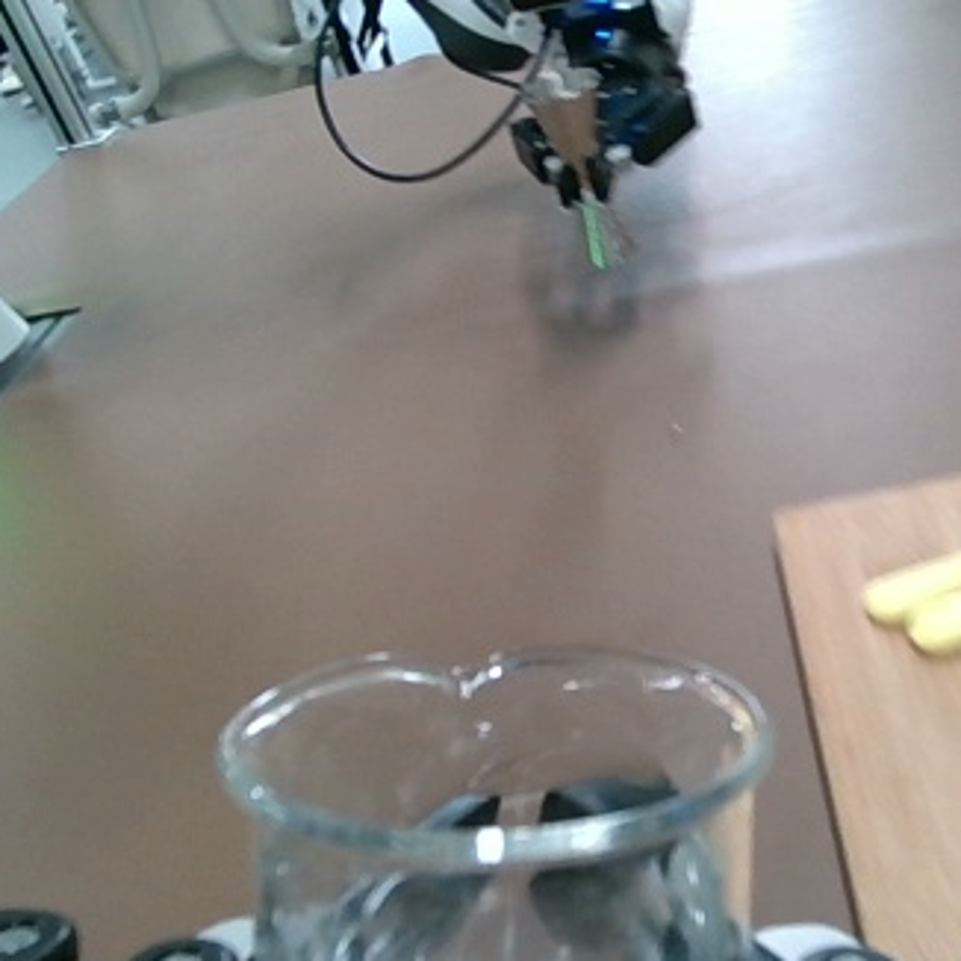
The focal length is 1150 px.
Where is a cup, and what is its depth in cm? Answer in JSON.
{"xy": [487, 879], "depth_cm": 11.5}
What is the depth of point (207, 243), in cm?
110.7
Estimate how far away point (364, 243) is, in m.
1.02
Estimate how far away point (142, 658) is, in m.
0.61
